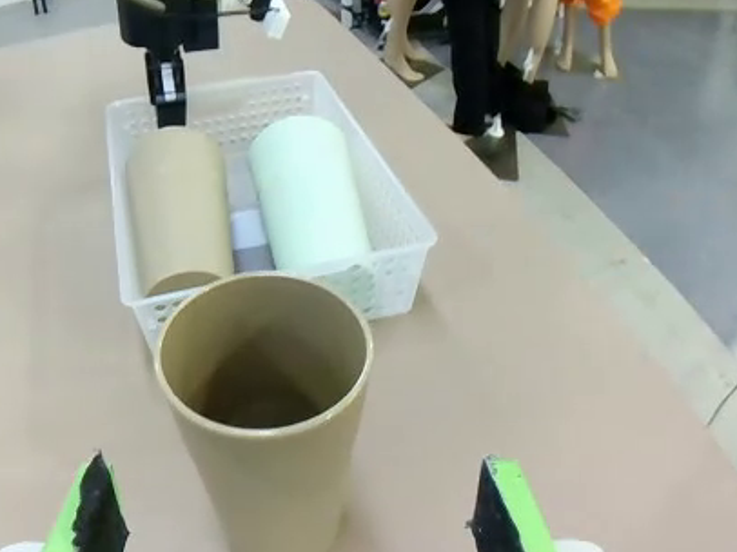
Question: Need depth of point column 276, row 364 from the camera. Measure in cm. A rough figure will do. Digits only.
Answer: 31

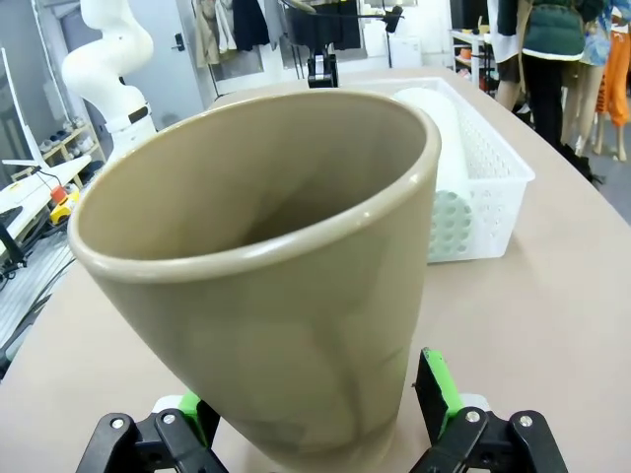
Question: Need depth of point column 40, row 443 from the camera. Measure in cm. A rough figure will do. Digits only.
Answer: 18

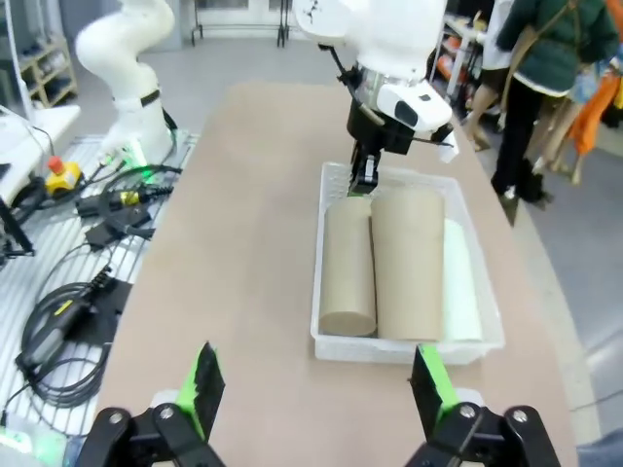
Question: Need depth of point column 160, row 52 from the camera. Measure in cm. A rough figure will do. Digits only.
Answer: 312

